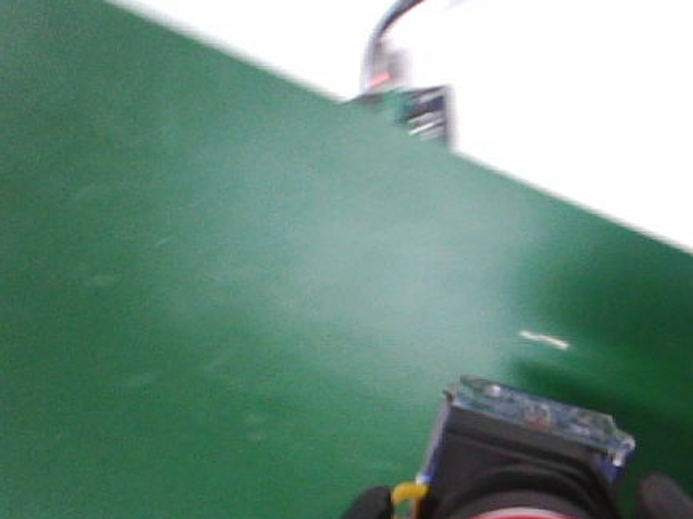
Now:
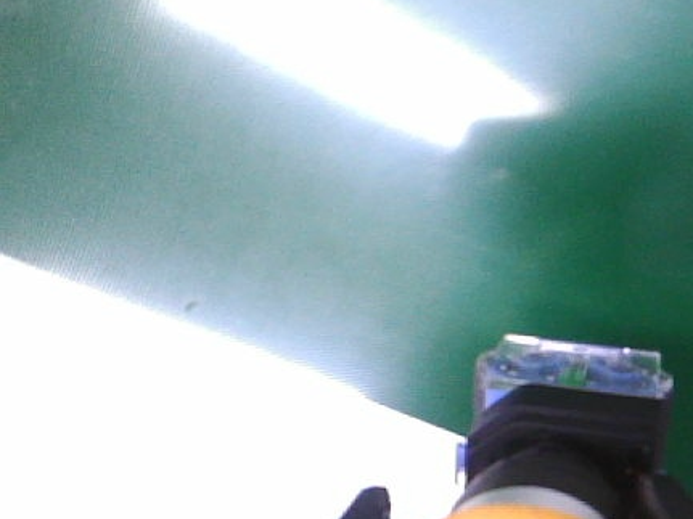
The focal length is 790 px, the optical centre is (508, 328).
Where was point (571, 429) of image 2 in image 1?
moved
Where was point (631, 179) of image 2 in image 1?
hidden
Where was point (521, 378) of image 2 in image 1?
moved
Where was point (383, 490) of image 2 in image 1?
on the gripper
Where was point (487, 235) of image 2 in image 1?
out of view
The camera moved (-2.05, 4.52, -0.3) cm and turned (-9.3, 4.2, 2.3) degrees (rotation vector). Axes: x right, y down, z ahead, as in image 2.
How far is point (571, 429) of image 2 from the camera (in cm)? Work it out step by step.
Match in image 1: it moved, so can't triangulate
Estimated depth ≈ 12.3 cm
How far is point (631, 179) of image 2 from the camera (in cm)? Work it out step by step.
Match in image 1: hidden, so can't triangulate
Estimated depth ≈ 20.7 cm
